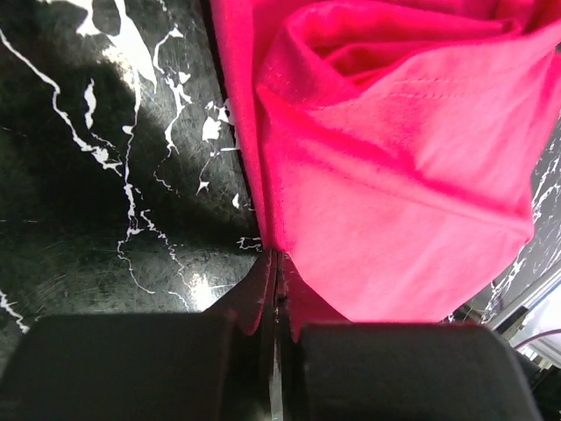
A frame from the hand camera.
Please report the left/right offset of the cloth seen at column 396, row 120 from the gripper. Right 2.0 in
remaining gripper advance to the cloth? ~1.8 in
